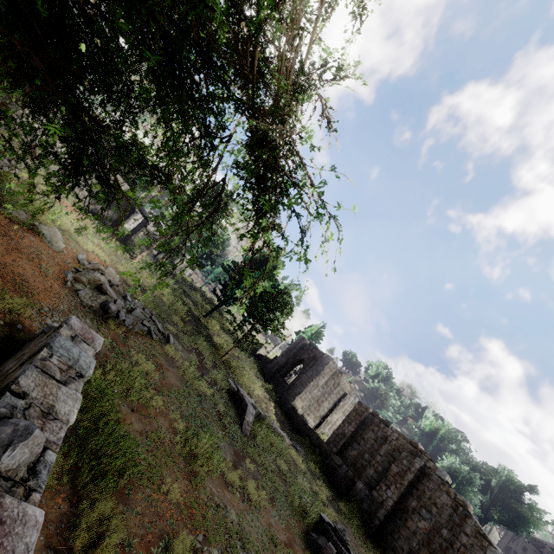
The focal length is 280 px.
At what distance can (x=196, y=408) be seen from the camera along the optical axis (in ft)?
38.7

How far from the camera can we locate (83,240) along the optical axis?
49.3 feet

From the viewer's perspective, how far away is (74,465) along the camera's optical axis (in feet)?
19.2

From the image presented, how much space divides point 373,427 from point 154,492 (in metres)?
18.4

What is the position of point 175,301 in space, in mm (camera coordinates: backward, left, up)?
(-21594, 7929, -1923)

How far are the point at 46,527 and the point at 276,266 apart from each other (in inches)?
1086

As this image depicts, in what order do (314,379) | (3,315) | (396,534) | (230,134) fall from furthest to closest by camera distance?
(314,379) → (396,534) → (3,315) → (230,134)

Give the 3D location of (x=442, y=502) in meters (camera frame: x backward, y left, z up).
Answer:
(-15.56, -9.31, -12.67)

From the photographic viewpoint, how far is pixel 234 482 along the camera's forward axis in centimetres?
996

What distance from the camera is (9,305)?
727 centimetres

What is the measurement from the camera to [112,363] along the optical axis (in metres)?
8.95

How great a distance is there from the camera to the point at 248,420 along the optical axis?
1535 centimetres

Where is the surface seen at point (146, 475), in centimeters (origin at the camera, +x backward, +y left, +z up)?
(-715, 336, -513)

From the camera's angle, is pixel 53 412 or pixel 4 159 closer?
pixel 53 412

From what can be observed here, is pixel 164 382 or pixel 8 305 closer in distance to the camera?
pixel 8 305

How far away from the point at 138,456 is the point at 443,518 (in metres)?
17.3

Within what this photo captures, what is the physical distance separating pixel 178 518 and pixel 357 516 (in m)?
13.2

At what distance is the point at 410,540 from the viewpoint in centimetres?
1512

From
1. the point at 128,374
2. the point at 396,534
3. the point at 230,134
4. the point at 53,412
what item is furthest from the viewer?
the point at 396,534

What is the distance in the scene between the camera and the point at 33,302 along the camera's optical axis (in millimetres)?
8242

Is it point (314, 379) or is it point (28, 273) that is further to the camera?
point (314, 379)

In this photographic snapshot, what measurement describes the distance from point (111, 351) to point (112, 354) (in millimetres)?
166

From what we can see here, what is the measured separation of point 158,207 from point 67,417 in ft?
9.29
